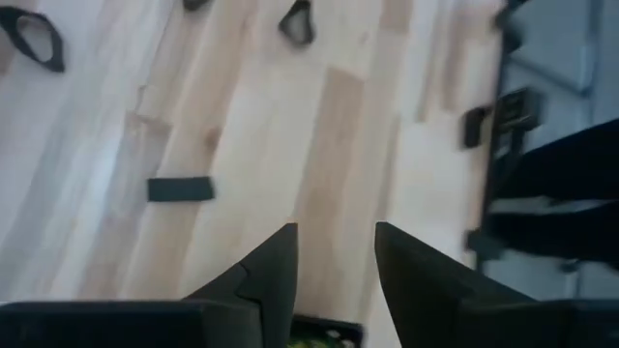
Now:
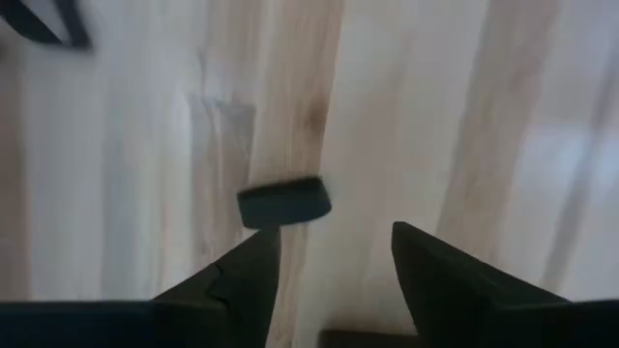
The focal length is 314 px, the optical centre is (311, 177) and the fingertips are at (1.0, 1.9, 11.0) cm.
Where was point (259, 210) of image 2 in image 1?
[164, 191]
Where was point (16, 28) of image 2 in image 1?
[15, 43]
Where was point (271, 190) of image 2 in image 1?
[174, 180]
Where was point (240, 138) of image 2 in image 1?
[157, 144]
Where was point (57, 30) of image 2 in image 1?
[45, 54]
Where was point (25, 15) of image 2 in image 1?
[19, 39]
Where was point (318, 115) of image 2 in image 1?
[213, 139]
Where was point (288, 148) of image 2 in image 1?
[190, 155]
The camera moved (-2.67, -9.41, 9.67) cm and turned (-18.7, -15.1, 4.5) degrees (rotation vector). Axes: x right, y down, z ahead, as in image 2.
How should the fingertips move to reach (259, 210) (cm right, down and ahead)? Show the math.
In image 1: (164, 191)
Lens distortion: small
Without the rotation = (164, 191) rotated by (18.7, 15.1, -4.5) degrees = (251, 97)
Disparity in y = 97 - 210 = -113 px
Pixels from centre = 97 - 177 = -80 px
Depth = (focal length × move down - pixels from centre × move ahead) / disparity = (314 × (-9.41) - (-80) × 9.67) / (-113) = (-2954.74 - (-773.6)) / (-113) = -2181.14 / (-113) = 19.3 cm
Right of the camera = (x - centre x) × depth / focal length = (259 - 311) × 19.3 / 314 = -3.2 cm
Down from the camera = (y - centre y) × depth / focal length = (210 - 177) × 19.3 / 314 = 2.0 cm
From the fingertips = (right, down, depth) - fingertips = (-3.2, 2.0, 19.3) - (1.0, 1.9, 11.0) = (-4.2, 0.1, 8.3) cm
Is that point where the fingertips would close? no
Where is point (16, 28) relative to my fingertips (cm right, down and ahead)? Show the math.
In image 1: (15, 43)
Lens distortion: small
Without the rotation = (15, 43) rotated by (18.7, 15.1, -4.5) degrees = (94, -35)
Disparity in x = 94 - 16 = 78 px
Pixels from centre = 94 - 311 = -217 px
Depth = (focal length × move right - pixels from centre × move ahead) / disparity = (314 × (-2.67) - (-217) × 9.67) / 78 = (-838.38 - (-2098.39)) / 78 = 1260.01 / 78 = 16.2 cm
Right of the camera = (x - centre x) × depth / focal length = (16 - 311) × 16.2 / 314 = -15.2 cm
Down from the camera = (y - centre y) × depth / focal length = (28 - 177) × 16.2 / 314 = -7.7 cm
From the fingertips = (right, down, depth) - fingertips = (-15.2, -7.7, 16.2) - (1.0, 1.9, 11.0) = (-16.2, -9.6, 5.2) cm
Is that point where the fingertips would close? no
